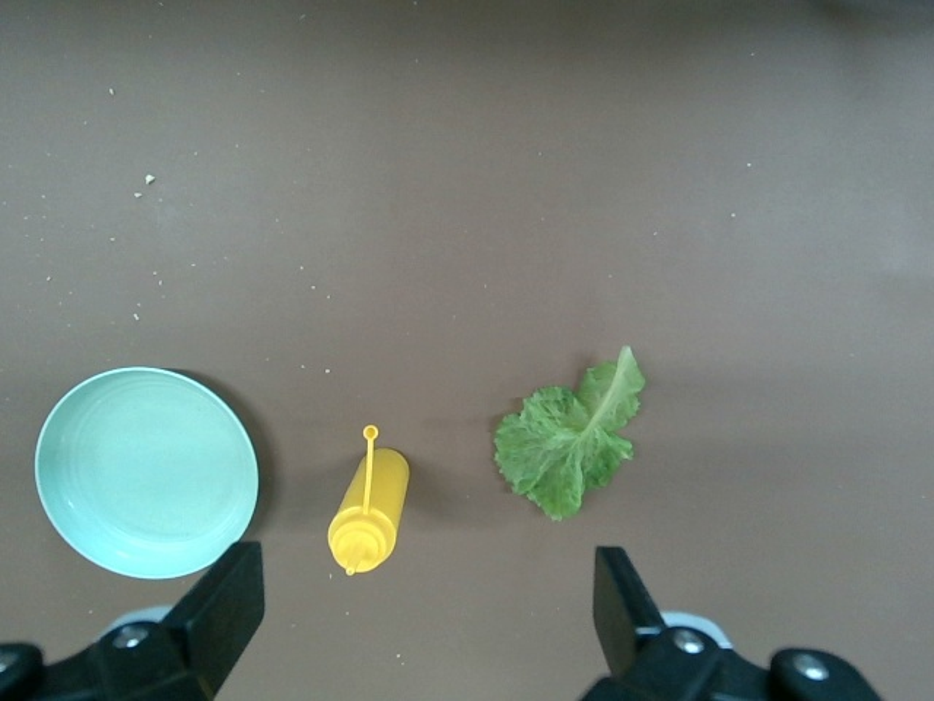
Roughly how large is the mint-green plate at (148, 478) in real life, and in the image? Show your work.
Real size ≈ 19.7 cm
Edges: (35, 473), (257, 473)
Size in pixels = 257 - 35 = 222 px
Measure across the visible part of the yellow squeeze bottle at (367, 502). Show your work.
Real size ≈ 4.3 cm
Edges: (347, 495), (400, 514)
Size in pixels = sqrt((400 - 347)^2 + (514 - 495)^2) = 56 px
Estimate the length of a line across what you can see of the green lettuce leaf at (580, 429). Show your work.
Real size ≈ 16.0 cm
Edges: (512, 489), (642, 376)
Size in pixels = sqrt((642 - 512)^2 + (489 - 376)^2) = 172 px
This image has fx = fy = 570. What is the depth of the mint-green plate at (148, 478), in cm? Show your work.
Distance from the camera = focal length * real size / size in pixels = 570 * 19.7 / 222 = 50.6 cm
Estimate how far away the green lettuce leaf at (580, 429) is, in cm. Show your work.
Distance from the camera = focal length * real size / size in pixels = 570 * 16.0 / 172 = 53.0 cm
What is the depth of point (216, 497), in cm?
52.7
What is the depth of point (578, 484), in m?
0.52
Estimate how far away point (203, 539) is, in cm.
52.8
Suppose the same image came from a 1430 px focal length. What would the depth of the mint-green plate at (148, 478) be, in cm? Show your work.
Distance from the camera = focal length * real size / size in pixels = 1430 * 19.7 / 222 = 126.9 cm
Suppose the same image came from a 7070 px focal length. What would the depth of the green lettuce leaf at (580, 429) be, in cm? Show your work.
Distance from the camera = focal length * real size / size in pixels = 7070 * 16.0 / 172 = 657.7 cm
